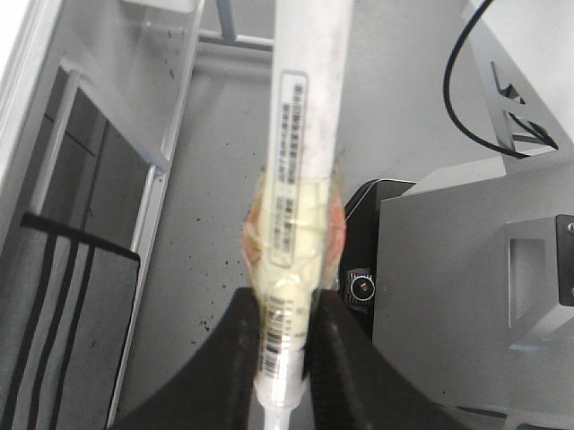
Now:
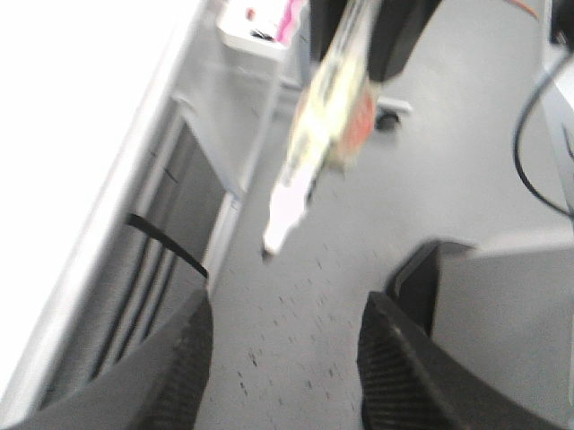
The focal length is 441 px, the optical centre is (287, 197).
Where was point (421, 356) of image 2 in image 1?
on the gripper
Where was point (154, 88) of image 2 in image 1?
[26, 63]
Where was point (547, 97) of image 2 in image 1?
[474, 32]
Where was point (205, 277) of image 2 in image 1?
[137, 260]
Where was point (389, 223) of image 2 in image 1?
hidden
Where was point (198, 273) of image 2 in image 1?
[127, 259]
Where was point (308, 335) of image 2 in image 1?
hidden
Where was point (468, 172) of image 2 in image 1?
[399, 113]
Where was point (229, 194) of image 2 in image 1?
[152, 168]
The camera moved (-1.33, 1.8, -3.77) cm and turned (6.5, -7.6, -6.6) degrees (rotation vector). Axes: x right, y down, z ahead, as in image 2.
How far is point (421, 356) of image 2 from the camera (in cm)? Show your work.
Same point in image 1: it moves with the camera, so can't triangulate
Estimated depth ≈ 8.3 cm
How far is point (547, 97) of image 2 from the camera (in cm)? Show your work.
Same point in image 1: (474, 32)
Lens distortion: small
With the camera's turn undone = (474, 32) rotated by (-6.5, 7.6, 6.6) degrees = (556, 104)
Parallax in x = 556 − 547 = 9 px, too small to triangulate
Estimated depth ≈ 46.8 cm
